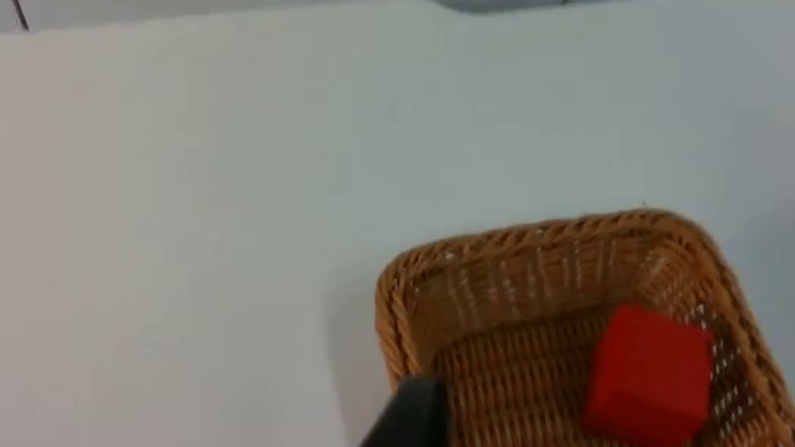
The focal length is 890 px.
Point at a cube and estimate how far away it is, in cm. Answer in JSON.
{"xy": [651, 377], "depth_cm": 43.2}
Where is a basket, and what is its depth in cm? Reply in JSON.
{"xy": [526, 243], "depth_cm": 47.4}
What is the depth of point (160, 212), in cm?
54.3
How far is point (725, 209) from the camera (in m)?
0.59
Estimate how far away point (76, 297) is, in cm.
50.2
